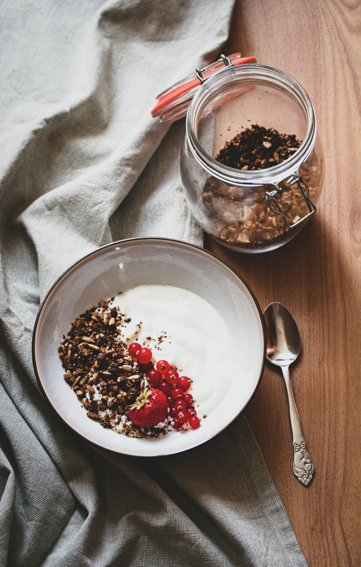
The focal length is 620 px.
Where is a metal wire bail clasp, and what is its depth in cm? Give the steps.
Pixel: (280, 191)
Endpoints: (287, 180), (301, 221)
Span in the image = √((301 - 287)² + (221 - 180)²) = 43 px
Actual span ≈ 3.1 cm
Depth = focal length × actual span / span in the image = 620 × 3.1 / 43 = 44.7 cm
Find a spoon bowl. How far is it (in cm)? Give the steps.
Pixel: (281, 335)
Endpoints: (275, 301), (285, 366)
Span in the image = √((285 - 275)² + (366 - 301)²) = 66 px
Actual span ≈ 5.0 cm
Depth = focal length × actual span / span in the image = 620 × 5.0 / 66 = 47.0 cm
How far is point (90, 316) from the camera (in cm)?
48.1
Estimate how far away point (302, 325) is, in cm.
48.1
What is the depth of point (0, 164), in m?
0.504
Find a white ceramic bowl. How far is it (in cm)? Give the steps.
Pixel: (131, 274)
Endpoints: (33, 338), (262, 325)
Span in the image = √((262 - 33)² + (338 - 325)²) = 229 px
Actual span ≈ 17.4 cm
Depth = focal length × actual span / span in the image = 620 × 17.4 / 229 = 47.1 cm
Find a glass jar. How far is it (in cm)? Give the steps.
Pixel: (242, 189)
Endpoints: (247, 65), (254, 252)
Span in the image = √((254 - 247)² + (252 - 65)²) = 187 px
Actual span ≈ 13.8 cm
Depth = focal length × actual span / span in the image = 620 × 13.8 / 187 = 45.8 cm
